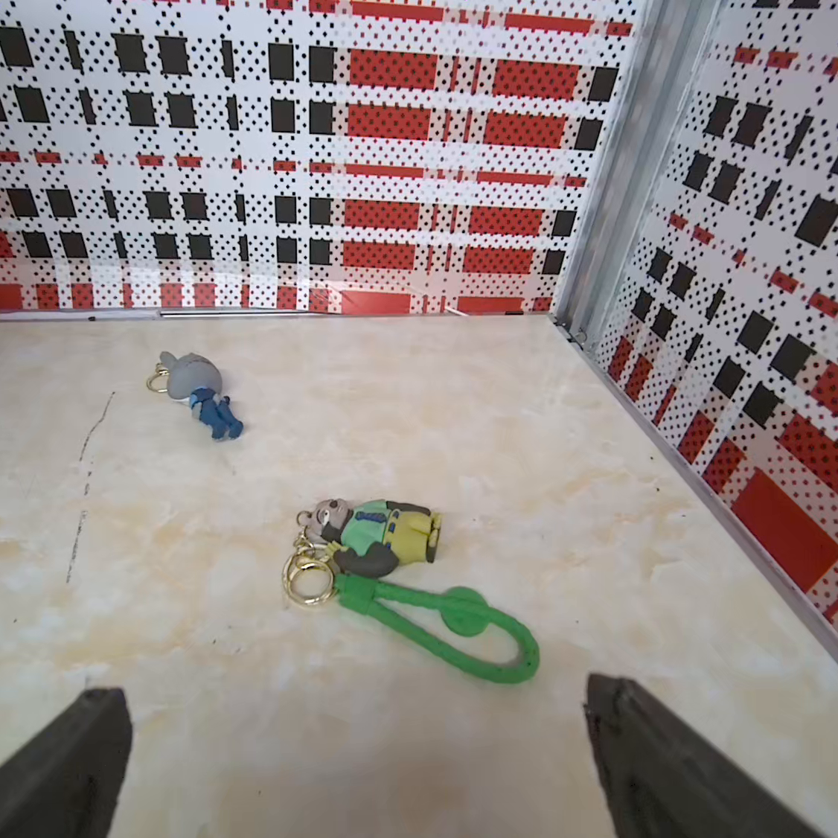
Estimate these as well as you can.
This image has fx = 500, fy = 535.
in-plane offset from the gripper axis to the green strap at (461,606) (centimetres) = right by 5; down by 8
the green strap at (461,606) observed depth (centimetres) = 23
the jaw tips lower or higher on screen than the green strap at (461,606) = lower
